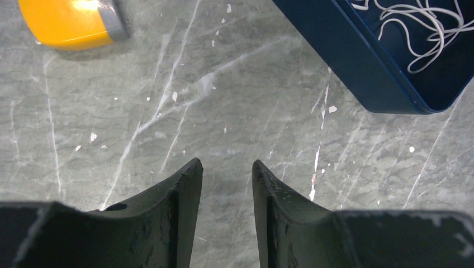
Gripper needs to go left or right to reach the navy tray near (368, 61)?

right

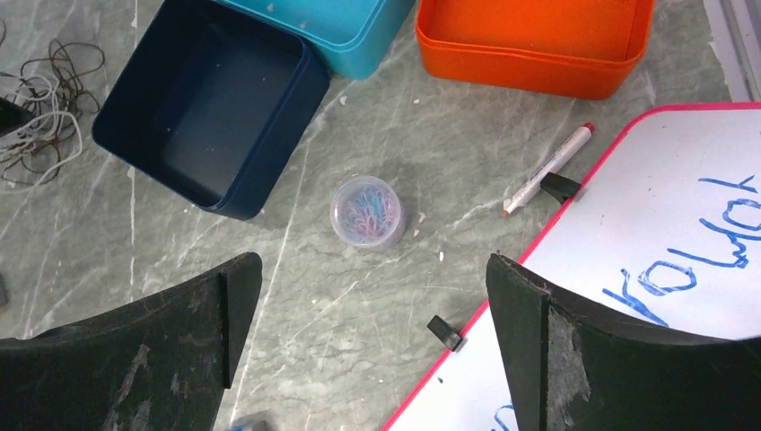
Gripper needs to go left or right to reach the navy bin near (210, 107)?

left

